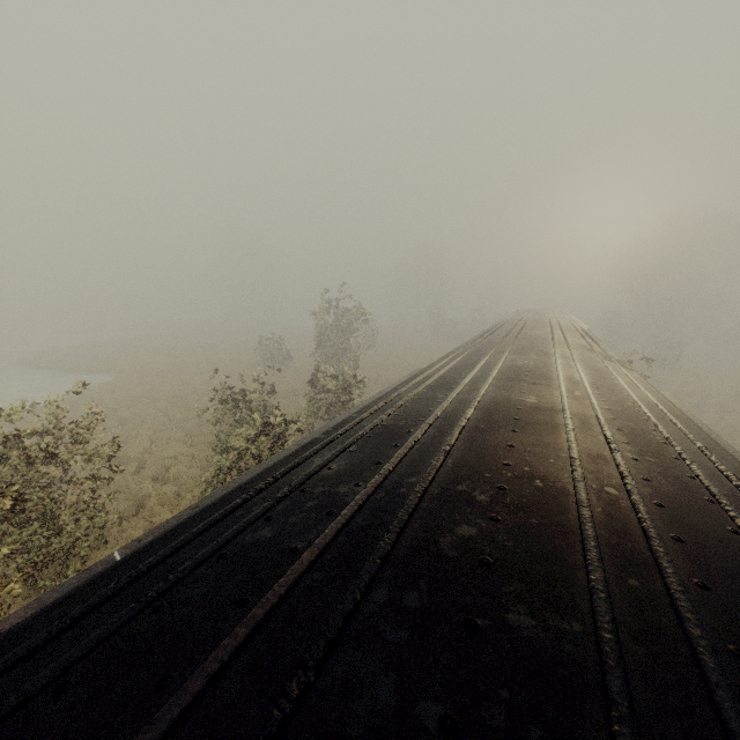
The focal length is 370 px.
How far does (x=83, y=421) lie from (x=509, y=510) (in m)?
8.68

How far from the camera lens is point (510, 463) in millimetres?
2480

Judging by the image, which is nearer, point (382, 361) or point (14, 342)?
point (382, 361)

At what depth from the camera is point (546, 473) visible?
2365 millimetres

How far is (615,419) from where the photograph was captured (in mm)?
3619

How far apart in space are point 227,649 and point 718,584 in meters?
2.00

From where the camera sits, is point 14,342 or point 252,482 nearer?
point 252,482

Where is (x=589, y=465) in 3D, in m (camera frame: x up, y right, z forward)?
(-0.65, 1.50, 2.53)

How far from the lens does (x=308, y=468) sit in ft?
9.00

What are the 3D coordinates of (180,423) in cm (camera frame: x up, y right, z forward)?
(-266, -935, 1830)

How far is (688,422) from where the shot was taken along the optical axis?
13.1 feet

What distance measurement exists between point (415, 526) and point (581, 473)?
122 cm

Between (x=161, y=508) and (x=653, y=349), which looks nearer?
(x=161, y=508)

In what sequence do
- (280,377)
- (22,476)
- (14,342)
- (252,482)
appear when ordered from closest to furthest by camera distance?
(252,482)
(22,476)
(280,377)
(14,342)

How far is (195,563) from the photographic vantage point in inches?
68.0

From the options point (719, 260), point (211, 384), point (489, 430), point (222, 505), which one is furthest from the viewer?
point (719, 260)

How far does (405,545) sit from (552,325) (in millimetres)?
12873

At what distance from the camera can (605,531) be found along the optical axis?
183cm

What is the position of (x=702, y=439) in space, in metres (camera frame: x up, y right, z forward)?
(-0.66, 3.14, 3.49)

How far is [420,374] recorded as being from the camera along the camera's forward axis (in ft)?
20.2
